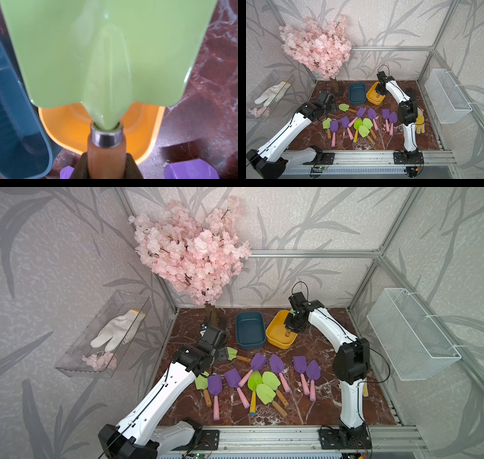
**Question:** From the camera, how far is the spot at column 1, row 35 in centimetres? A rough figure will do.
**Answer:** 17 cm

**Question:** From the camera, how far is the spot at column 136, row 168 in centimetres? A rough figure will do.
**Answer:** 8 cm

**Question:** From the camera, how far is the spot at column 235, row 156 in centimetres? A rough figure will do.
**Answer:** 21 cm

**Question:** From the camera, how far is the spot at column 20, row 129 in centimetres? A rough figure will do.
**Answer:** 28 cm

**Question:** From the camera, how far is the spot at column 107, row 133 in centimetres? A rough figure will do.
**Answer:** 7 cm

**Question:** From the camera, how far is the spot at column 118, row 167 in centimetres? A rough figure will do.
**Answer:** 7 cm

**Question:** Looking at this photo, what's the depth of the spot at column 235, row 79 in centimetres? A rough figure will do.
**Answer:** 19 cm

